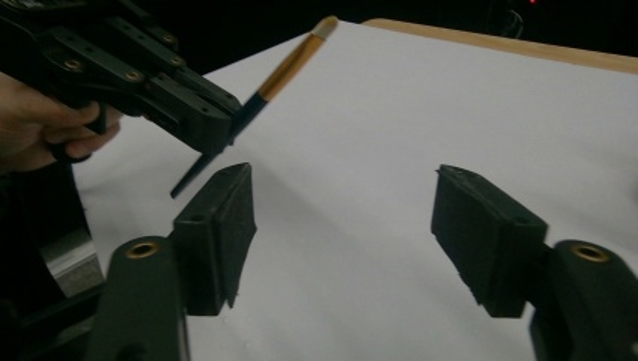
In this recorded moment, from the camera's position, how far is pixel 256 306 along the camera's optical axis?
0.20 meters

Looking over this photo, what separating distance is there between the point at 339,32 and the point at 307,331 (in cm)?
51.7

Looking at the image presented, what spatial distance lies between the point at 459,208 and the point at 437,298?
0.12 m

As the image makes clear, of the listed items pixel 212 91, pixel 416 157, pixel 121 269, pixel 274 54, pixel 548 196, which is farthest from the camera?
pixel 274 54

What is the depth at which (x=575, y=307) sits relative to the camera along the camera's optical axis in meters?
0.06

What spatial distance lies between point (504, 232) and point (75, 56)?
176 mm

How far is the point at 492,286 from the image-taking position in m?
0.08

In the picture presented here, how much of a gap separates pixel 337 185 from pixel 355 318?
0.374 ft

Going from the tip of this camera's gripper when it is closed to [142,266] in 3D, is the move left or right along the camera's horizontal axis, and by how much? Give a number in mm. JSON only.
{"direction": "left", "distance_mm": 42}

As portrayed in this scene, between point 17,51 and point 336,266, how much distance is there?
7.62 inches

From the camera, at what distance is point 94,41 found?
0.17 metres

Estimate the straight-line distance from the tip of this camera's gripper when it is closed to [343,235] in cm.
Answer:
12.2

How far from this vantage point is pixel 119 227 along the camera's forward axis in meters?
0.27

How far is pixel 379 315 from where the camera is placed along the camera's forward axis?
183 mm

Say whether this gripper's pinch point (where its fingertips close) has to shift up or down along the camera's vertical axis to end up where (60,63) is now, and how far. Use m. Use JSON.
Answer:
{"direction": "up", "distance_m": 0.055}

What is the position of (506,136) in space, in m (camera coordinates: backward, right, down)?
(-0.287, 0.166, -0.039)

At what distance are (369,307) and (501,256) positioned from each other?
127 mm

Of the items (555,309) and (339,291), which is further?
(339,291)

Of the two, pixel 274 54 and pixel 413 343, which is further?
pixel 274 54

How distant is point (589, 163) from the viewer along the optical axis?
0.812 feet

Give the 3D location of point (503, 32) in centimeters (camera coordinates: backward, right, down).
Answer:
(-165.9, 94.5, -75.7)

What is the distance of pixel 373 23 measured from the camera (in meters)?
0.64

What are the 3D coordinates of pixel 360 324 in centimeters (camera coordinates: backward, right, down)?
(-18.1, 2.3, 8.0)

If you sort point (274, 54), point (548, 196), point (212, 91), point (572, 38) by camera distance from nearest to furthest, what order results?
point (212, 91) < point (548, 196) < point (274, 54) < point (572, 38)

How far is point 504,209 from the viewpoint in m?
0.08

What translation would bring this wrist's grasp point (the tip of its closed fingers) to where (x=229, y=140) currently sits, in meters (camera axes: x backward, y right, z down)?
(-0.044, -0.051, -0.026)
